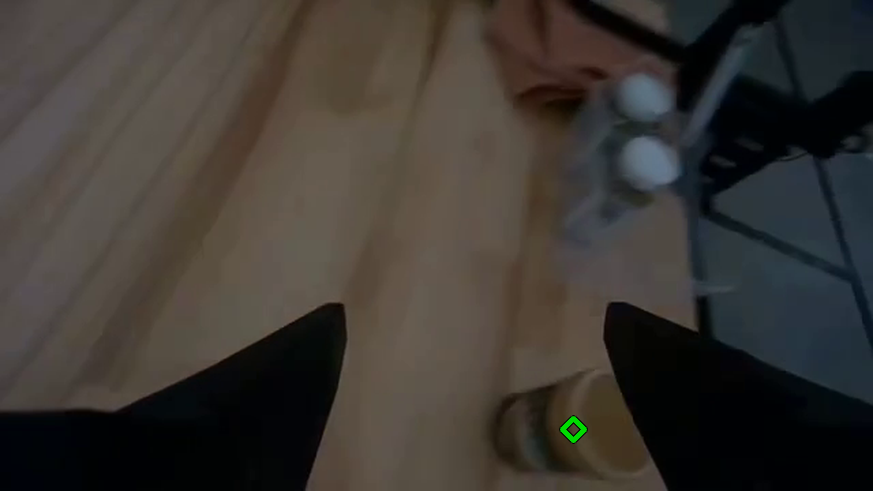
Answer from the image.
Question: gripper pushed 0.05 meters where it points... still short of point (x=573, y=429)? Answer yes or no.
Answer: Yes.

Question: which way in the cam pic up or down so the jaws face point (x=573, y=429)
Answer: Down.

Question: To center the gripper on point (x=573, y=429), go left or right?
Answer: Right.

